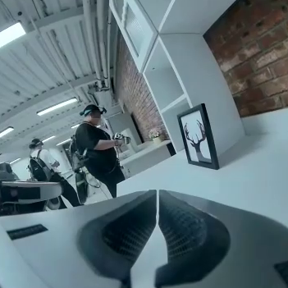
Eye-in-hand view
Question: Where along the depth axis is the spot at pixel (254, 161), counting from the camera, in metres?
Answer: Approximately 0.26 metres.

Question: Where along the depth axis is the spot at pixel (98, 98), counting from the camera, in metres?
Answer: Approximately 3.92 metres.

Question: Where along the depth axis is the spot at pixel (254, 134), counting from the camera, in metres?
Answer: Approximately 0.39 metres.

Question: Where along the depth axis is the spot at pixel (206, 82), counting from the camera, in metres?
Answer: Approximately 0.39 metres.

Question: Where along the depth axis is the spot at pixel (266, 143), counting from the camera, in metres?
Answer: Approximately 0.29 metres.

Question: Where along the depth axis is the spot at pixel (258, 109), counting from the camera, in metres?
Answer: Approximately 0.40 metres.

